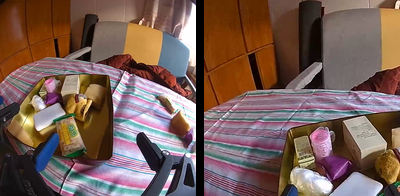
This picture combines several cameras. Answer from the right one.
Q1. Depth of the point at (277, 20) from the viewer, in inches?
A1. 55.3 in

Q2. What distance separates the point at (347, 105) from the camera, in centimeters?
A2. 49.0 cm

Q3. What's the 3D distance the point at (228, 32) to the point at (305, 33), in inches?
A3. 21.0 in

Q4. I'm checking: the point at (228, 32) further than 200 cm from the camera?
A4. no

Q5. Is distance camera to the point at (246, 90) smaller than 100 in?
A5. yes

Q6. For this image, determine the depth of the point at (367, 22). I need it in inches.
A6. 37.3 in

